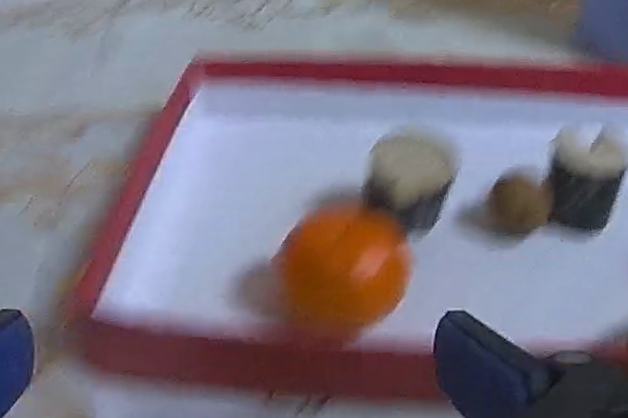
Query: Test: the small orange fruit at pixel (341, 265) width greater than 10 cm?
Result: no
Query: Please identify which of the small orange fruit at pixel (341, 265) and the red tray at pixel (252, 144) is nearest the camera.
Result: the small orange fruit
